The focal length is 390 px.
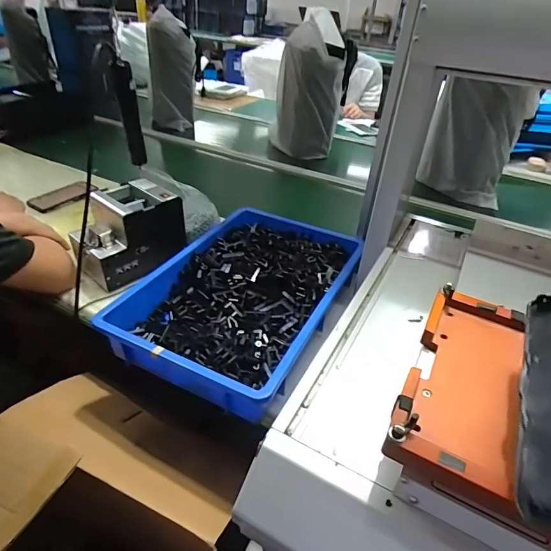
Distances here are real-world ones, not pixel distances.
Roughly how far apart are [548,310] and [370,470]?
207 millimetres

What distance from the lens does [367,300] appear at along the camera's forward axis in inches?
20.62

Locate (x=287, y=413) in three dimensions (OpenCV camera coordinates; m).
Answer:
(0.012, 0.133, 0.379)

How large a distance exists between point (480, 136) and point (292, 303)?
0.816 meters

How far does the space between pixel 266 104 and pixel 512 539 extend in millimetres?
2242

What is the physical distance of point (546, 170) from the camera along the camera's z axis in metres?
1.385

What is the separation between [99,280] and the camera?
804mm

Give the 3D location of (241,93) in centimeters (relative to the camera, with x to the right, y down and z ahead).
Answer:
(-18.7, -100.0, 215.8)

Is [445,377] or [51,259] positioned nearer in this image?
[445,377]

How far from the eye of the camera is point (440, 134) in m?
1.184

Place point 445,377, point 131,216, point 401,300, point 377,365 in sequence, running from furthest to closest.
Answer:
point 131,216 > point 401,300 > point 377,365 > point 445,377

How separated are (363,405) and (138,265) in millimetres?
543

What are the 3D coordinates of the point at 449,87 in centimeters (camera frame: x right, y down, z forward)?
(49.4, -53.2, 111.4)

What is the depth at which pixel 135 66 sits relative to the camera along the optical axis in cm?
212.8

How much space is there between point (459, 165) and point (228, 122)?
1339 millimetres

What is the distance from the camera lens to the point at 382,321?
491mm

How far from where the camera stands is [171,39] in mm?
1389

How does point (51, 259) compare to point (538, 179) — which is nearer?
point (51, 259)

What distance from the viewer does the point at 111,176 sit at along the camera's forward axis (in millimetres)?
1501

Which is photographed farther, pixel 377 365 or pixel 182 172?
pixel 182 172

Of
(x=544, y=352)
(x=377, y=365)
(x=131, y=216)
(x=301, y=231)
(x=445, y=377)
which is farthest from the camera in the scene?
(x=301, y=231)

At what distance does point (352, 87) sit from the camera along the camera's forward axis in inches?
82.32

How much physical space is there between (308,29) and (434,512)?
4.118ft
